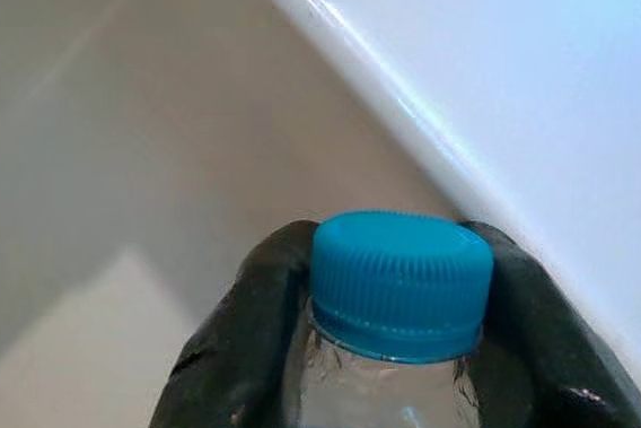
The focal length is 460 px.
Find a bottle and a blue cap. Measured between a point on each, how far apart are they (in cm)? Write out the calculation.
Bottle: pixel (378, 361), depth ≈ 7.3 cm
Blue cap: pixel (401, 281), depth ≈ 6.9 cm
Gap across the image ≈ 1.4 cm
Depth gap = 7.3 - 6.9 = 0.4 cm
Distance = √(gap across the image² + depth gap²) = √(1.4² + 0.4²) = 1.5 cm
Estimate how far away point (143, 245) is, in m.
0.181
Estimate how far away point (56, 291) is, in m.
0.195
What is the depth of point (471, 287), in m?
0.072
